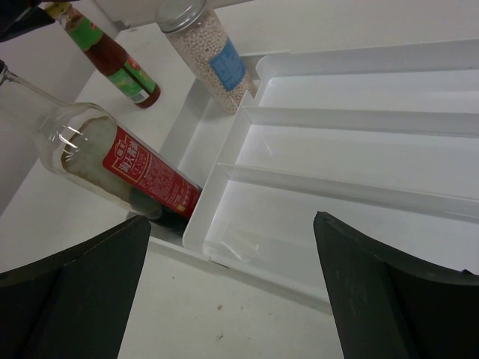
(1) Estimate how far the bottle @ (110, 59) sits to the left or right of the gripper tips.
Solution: 18.7 centimetres left
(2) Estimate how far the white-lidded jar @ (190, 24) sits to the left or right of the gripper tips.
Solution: 4.4 centimetres left
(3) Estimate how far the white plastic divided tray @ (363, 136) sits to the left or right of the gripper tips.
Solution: 13.5 centimetres right
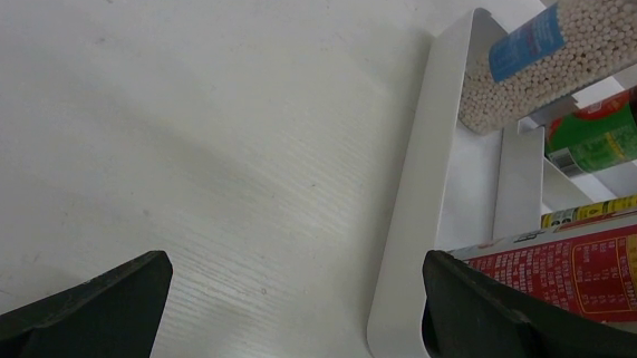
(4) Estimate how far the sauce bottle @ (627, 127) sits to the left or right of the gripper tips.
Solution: 23.4 centimetres right
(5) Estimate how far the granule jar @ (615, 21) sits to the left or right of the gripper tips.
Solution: 17.9 centimetres right
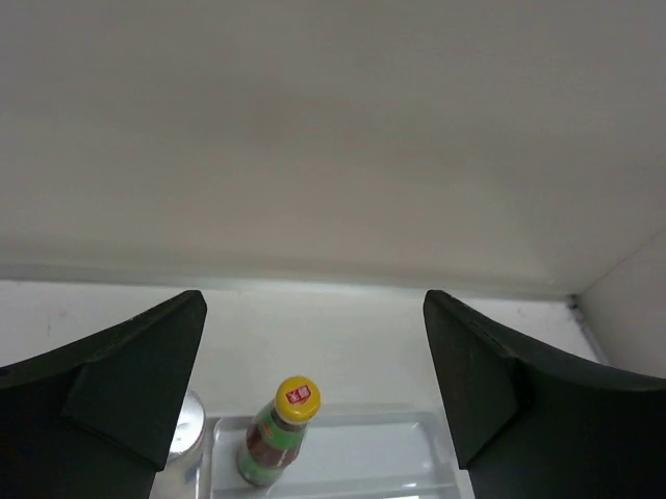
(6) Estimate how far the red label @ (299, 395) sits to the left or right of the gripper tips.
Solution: 1.4 centimetres left
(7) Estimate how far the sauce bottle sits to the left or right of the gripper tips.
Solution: 3.2 centimetres left
